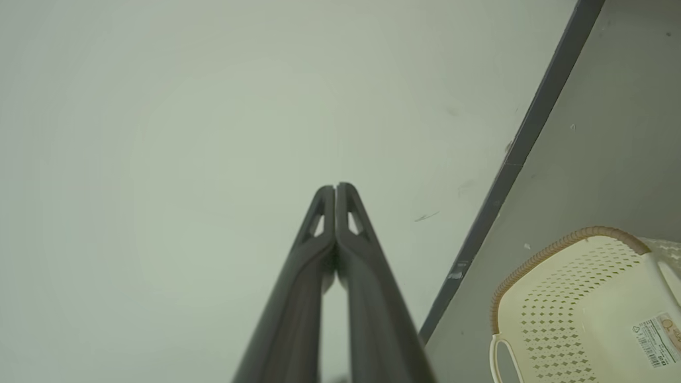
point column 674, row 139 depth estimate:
41 cm
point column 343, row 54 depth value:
48 cm
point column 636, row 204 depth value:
46 cm
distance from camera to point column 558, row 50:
53 cm
